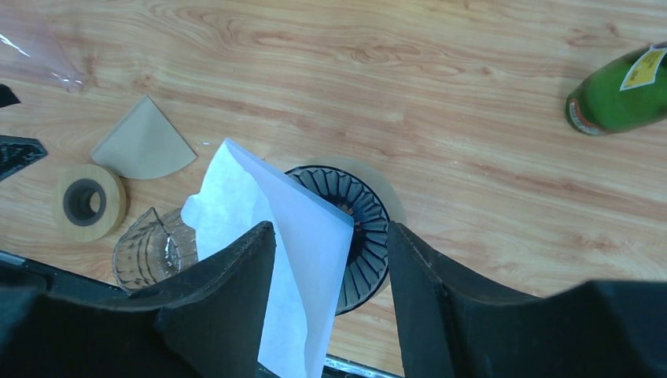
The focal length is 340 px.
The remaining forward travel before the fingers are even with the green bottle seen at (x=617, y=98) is 0.166 m.
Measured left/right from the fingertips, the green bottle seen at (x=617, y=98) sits 0.257 m to the right.
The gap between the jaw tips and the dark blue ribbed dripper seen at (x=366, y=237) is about 0.098 m.
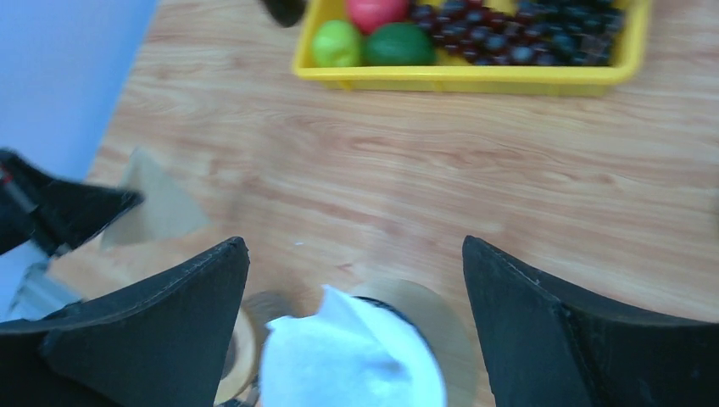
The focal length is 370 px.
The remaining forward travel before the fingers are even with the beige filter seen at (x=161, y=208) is 0.161 m.
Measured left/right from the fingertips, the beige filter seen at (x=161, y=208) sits 0.204 m to the left.
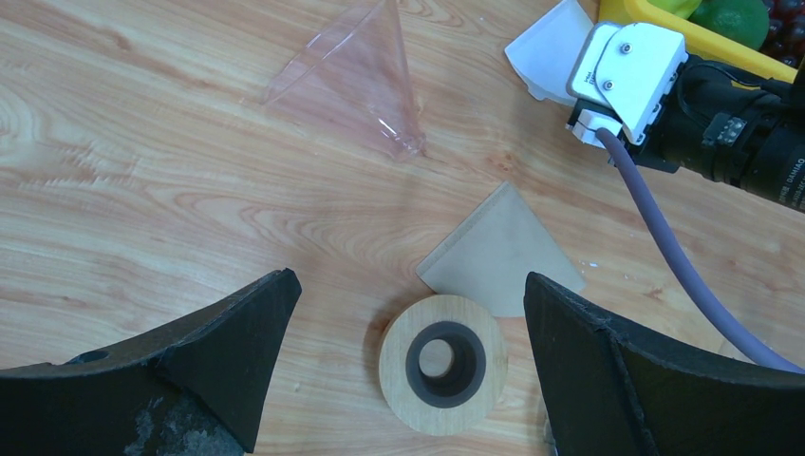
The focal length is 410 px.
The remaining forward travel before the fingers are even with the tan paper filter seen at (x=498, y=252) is 0.123 m.
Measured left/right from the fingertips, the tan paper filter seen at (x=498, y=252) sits 0.075 m to the right.
